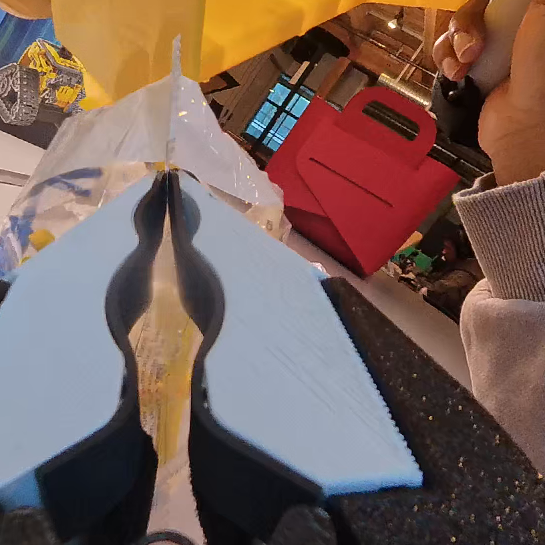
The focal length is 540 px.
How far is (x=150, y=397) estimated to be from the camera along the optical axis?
157 millimetres

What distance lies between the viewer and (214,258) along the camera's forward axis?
0.335 feet

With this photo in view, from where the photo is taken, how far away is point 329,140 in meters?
1.113

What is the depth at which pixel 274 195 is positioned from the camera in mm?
166

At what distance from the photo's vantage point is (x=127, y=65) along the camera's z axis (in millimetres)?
178

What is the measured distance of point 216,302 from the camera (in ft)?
0.319
